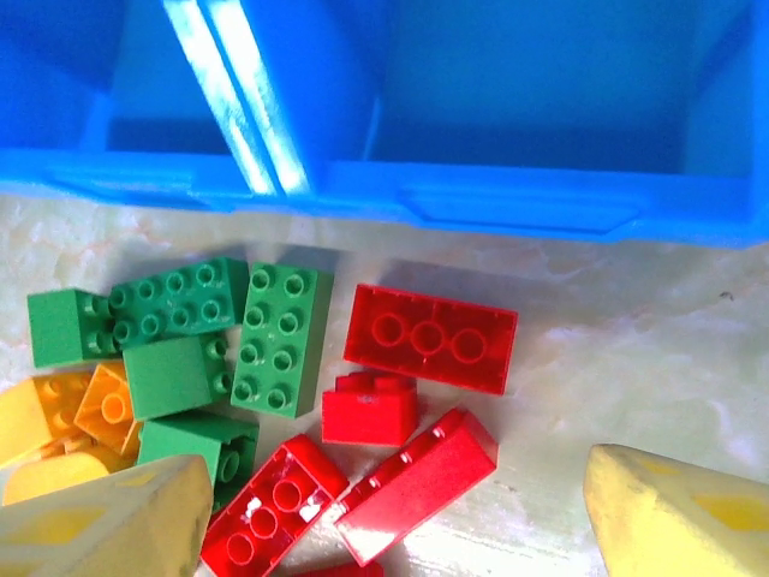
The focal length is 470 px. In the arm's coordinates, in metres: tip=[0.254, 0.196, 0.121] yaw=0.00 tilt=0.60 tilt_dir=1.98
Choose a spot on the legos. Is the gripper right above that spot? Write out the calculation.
Legos: at (431, 338)
Where the gripper would land: (463, 402)
Offset right in the image: about -0.009 m
Offset up in the image: about 0.027 m
Image right, in the arm's axes = (cos(yaw), sin(yaw)) = (cos(0.00), sin(0.00)) = (1.000, 0.000)
Image up, in the arm's axes = (-sin(yaw), cos(yaw)) = (0.000, 1.000)
Move = offset right * image right + offset up * image up = -0.009 * (1.000, 0.000) + 0.027 * (0.000, 1.000) = (-0.009, 0.027) m
Target = tip + move = (0.254, 0.196) + (-0.009, 0.027) = (0.245, 0.223) m
Distance to move = sqrt((-0.009)^2 + 0.027^2) = 0.028 m
Lined up (within 0.02 m)? 0.028 >= 0.02, so no
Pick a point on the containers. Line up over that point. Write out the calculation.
Containers: at (505, 198)
Where the gripper would land: (463, 402)
Offset right in the image: about 0.022 m
Offset up in the image: about 0.070 m
Image right, in the arm's axes = (cos(yaw), sin(yaw)) = (cos(0.00), sin(0.00)) = (1.000, 0.000)
Image up, in the arm's axes = (-sin(yaw), cos(yaw)) = (0.000, 1.000)
Move = offset right * image right + offset up * image up = 0.022 * (1.000, 0.000) + 0.070 * (0.000, 1.000) = (0.022, 0.070) m
Target = tip + move = (0.254, 0.196) + (0.022, 0.070) = (0.276, 0.266) m
Distance to move = sqrt(0.022^2 + 0.070^2) = 0.073 m
Already lined up (within 0.02 m)? 0.073 >= 0.02, so no
